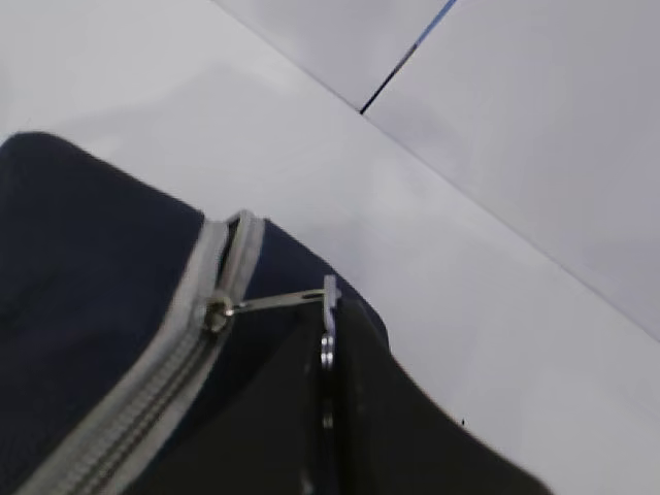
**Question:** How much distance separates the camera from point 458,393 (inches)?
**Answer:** 15.0 inches.

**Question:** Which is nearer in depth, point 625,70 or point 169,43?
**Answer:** Point 625,70.

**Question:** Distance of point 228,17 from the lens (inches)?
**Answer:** 16.4 inches.

